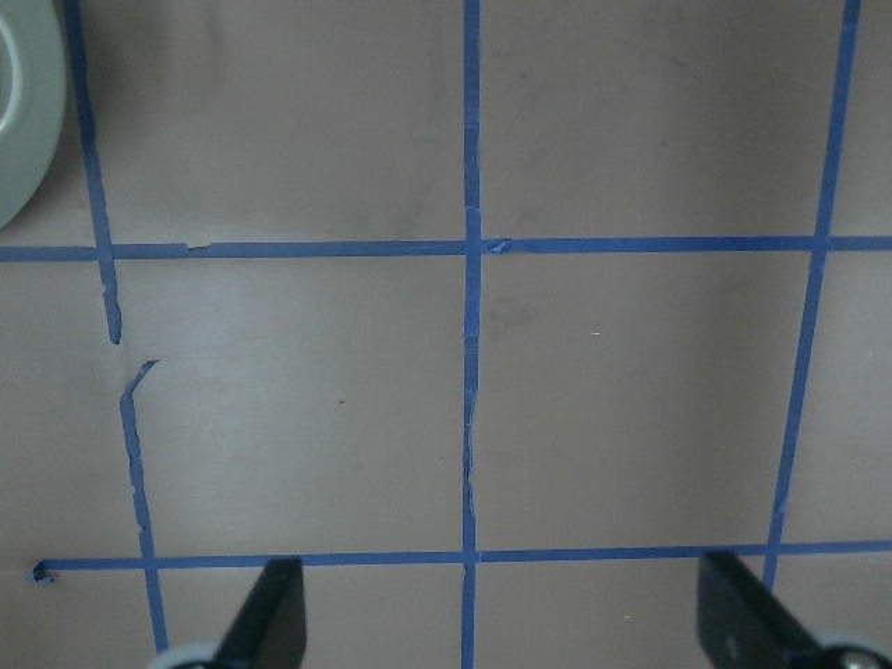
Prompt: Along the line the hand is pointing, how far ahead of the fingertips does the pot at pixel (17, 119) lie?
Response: Approximately 22.9 cm

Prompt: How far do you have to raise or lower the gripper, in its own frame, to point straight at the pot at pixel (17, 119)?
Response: 15.8 cm up

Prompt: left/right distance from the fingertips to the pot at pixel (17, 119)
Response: 26.2 cm left

